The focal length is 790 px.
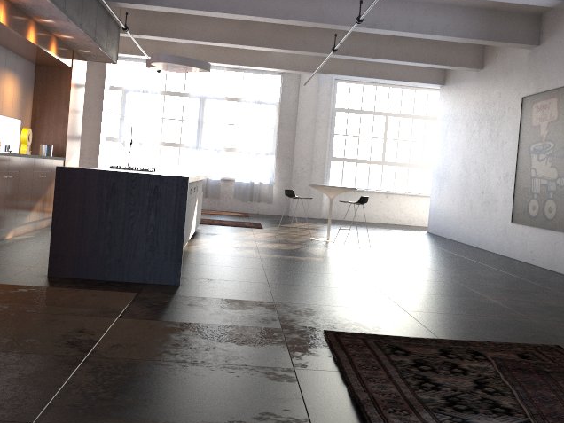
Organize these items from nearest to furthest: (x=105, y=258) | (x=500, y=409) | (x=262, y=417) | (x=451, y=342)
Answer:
(x=262, y=417) < (x=500, y=409) < (x=451, y=342) < (x=105, y=258)

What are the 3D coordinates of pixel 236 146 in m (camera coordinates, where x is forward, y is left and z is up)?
(20.74, 1.20, 1.71)

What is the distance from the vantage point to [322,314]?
608 cm

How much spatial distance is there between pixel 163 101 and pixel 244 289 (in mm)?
14232

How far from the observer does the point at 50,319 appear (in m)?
5.10

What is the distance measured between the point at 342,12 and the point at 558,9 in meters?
3.29

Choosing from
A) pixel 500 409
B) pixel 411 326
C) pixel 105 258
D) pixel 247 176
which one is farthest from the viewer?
pixel 247 176

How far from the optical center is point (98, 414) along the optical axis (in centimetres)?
328

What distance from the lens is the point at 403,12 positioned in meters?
12.2

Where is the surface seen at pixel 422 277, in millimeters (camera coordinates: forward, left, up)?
(9134, -1643, -765)

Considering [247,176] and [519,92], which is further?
[247,176]

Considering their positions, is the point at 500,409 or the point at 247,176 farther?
the point at 247,176

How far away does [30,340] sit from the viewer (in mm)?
4480

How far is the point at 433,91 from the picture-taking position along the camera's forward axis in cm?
2115

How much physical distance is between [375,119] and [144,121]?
6.14m

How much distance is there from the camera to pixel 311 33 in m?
15.0

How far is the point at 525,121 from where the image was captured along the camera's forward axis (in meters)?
12.7

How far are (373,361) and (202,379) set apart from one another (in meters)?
1.09

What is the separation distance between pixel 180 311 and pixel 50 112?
7.46m

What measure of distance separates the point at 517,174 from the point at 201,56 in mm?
8033

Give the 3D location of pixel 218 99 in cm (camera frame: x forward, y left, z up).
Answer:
(2054, 166, 292)

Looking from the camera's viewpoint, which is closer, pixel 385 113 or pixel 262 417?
pixel 262 417

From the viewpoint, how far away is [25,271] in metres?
7.10
